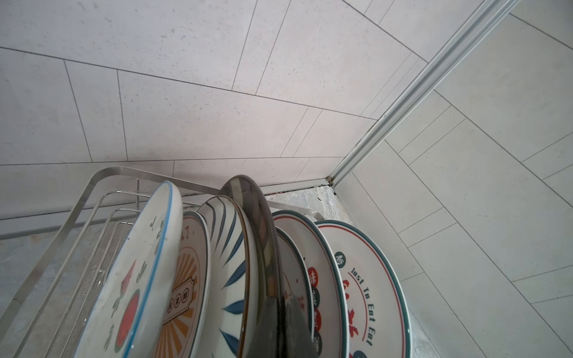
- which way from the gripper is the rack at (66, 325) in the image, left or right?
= left
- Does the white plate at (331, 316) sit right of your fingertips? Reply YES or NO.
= YES.
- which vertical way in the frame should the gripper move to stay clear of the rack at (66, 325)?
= up
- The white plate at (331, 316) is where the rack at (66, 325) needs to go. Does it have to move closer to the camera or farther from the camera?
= closer
